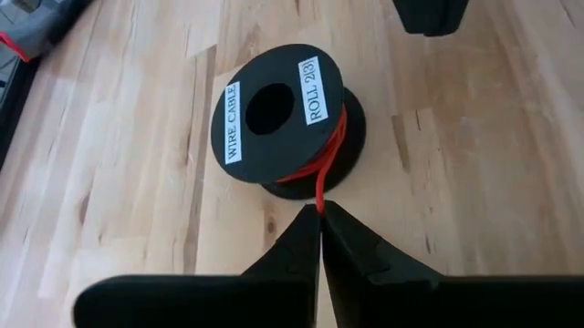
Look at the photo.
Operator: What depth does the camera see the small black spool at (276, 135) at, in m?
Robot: 0.124 m
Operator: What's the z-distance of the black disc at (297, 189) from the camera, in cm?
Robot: 14.9 cm
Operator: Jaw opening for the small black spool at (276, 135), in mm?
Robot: 74 mm
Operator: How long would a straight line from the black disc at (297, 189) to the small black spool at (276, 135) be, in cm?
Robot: 3.7 cm
